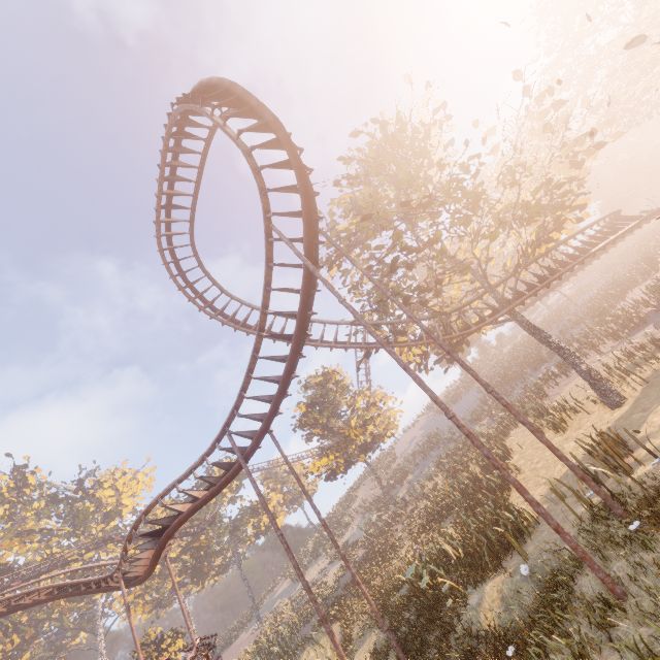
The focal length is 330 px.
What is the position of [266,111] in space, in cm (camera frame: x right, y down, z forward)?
(-214, -734, 1111)

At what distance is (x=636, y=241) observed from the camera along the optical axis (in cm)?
5262

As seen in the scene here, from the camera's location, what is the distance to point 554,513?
11.3 metres

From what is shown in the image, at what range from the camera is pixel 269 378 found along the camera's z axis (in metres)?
12.4

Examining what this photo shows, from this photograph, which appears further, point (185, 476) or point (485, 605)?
point (185, 476)

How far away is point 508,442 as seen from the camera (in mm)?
23359

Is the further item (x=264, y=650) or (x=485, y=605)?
(x=264, y=650)

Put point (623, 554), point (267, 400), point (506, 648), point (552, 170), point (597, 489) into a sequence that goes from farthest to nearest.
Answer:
point (552, 170) > point (267, 400) > point (506, 648) > point (597, 489) > point (623, 554)

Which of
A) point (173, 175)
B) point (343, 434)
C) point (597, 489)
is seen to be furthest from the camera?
point (343, 434)

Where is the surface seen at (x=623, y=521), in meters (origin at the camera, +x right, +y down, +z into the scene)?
(5.99, 3.91, 6.74)

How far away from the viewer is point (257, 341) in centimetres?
1193

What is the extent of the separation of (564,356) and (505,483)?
735 centimetres

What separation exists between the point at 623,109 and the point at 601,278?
2362cm

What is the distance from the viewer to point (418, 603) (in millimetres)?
11875

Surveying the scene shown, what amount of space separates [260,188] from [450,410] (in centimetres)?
894

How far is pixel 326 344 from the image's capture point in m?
19.3

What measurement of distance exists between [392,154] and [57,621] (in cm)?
6251

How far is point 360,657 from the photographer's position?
50.2 feet

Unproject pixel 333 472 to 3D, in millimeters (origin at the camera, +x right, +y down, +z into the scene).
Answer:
(331, 13093, 30250)

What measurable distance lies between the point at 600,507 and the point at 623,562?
2644 mm

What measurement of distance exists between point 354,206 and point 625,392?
1626cm

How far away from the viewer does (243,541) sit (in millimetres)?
43469

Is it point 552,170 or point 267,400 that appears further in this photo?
point 552,170
